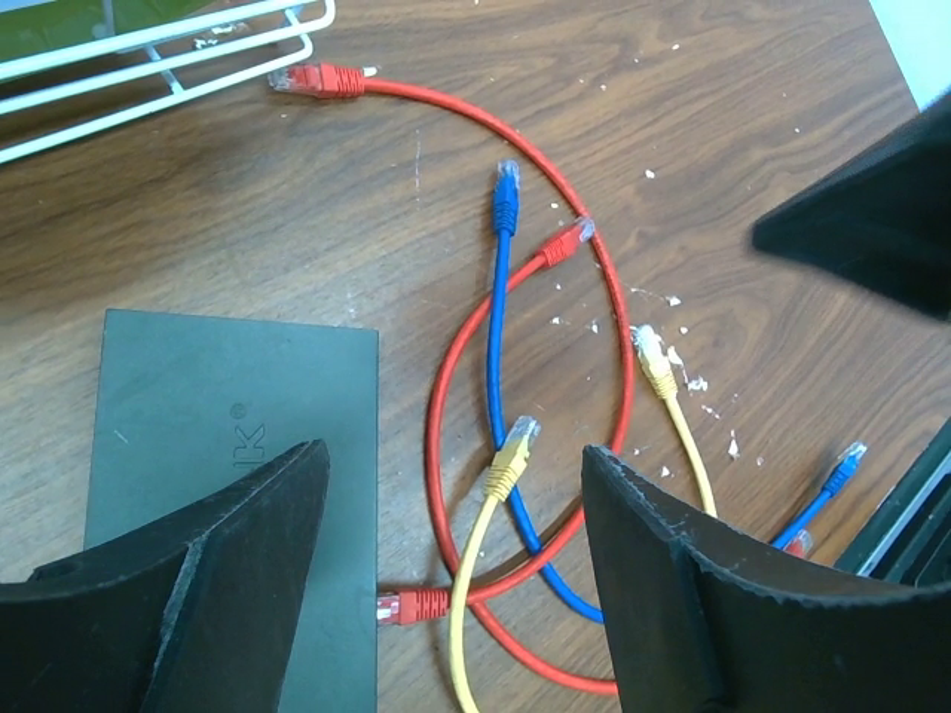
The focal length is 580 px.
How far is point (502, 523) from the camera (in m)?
0.282
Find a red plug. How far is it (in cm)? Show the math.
Pixel: (404, 605)
Opposite edges: (378, 606), (448, 606)
Size in pixels = 448 − 378 = 70 px
Physical size ≈ 3.1 cm
Distance = focal length × physical size ÷ size in pixels = 580 × 3.1 ÷ 70 = 25.7 cm
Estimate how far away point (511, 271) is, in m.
0.309
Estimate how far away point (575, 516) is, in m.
0.296
